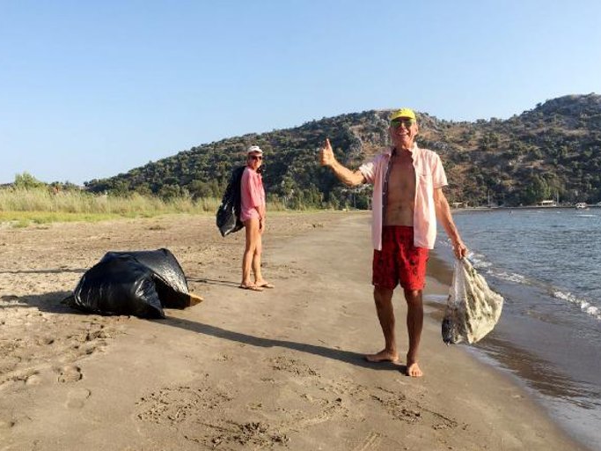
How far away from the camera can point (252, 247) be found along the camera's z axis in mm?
6753

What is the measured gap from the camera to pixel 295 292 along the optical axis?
21.9 ft

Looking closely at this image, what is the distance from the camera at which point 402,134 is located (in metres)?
3.92

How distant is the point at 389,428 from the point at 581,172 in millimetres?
84704

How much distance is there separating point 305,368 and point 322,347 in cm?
62

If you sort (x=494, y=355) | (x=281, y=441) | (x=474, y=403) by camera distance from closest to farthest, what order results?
(x=281, y=441) → (x=474, y=403) → (x=494, y=355)

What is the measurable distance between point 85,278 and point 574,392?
14.0 ft

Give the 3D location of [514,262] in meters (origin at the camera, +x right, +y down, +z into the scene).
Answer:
(5.13, 0.90, 12.19)

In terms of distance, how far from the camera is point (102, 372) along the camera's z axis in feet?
10.9

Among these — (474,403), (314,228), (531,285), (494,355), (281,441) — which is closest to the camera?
(281,441)

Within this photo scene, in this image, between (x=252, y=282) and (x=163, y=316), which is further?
(x=252, y=282)

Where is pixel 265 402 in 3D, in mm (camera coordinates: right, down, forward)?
(-212, 1070, 3075)

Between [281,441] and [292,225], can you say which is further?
[292,225]

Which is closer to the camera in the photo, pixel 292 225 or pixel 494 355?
pixel 494 355

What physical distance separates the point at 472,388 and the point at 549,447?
2.86ft

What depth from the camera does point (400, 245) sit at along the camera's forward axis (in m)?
3.85

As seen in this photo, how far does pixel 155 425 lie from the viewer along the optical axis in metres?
2.68

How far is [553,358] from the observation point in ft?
15.4

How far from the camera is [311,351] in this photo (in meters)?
4.20

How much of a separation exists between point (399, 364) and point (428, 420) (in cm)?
103

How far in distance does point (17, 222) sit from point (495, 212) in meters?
56.5

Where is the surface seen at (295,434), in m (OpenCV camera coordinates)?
(-0.03, 1.11, 2.69)

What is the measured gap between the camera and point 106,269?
482 centimetres
